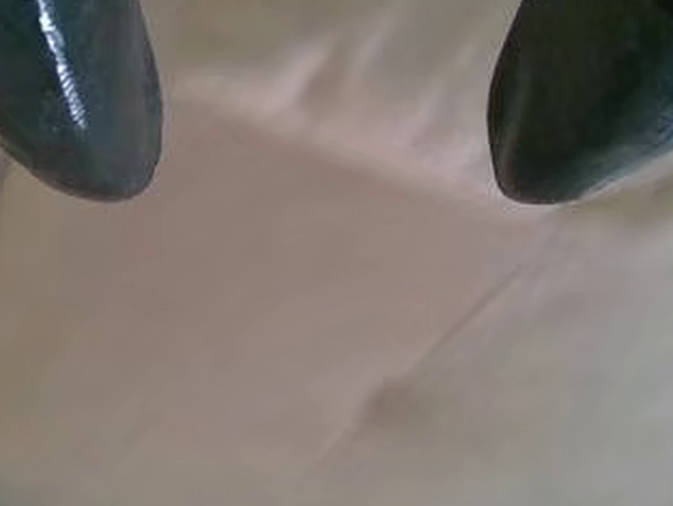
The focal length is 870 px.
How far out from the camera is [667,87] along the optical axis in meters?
0.07

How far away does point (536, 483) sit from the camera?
0.86 meters

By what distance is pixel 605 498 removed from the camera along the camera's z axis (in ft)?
2.89

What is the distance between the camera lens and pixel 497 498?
2.883ft

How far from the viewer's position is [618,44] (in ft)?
0.24

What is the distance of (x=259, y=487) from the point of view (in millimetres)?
858

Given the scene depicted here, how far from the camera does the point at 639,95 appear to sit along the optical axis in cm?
7.5

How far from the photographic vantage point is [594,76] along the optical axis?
78mm

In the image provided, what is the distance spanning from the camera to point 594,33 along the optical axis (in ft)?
0.24
